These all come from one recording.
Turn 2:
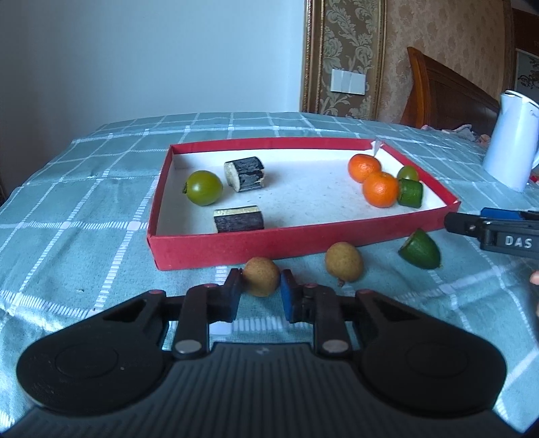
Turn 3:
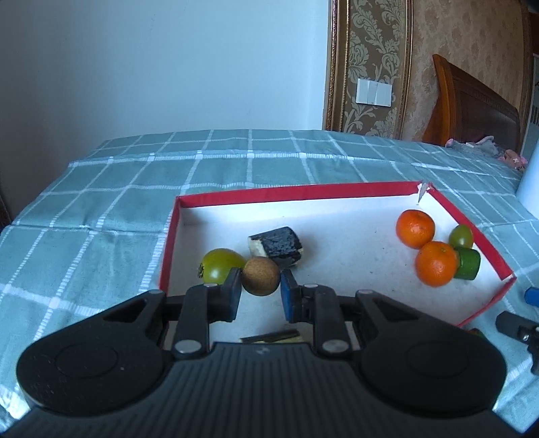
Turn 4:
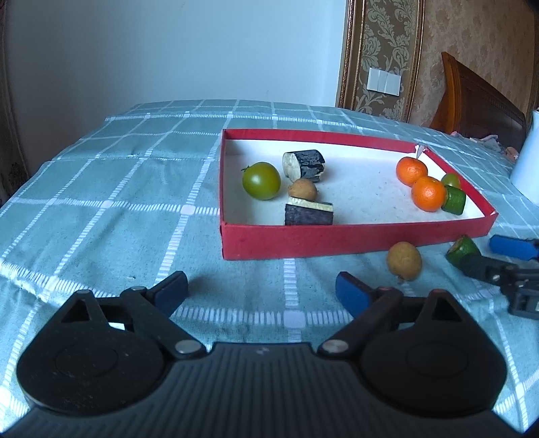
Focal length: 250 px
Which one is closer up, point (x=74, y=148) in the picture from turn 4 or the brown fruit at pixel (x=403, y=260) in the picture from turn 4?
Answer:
brown fruit at pixel (x=403, y=260) in the picture from turn 4
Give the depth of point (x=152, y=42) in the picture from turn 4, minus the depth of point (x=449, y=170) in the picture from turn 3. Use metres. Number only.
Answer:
0.156
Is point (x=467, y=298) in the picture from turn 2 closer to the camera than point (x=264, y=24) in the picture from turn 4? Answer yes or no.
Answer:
yes
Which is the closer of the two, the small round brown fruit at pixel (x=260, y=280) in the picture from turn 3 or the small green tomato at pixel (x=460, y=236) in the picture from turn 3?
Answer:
small round brown fruit
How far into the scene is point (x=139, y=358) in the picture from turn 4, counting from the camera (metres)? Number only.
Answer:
0.050
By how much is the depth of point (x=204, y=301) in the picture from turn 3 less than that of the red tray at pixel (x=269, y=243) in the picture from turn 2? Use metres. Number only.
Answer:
0.083
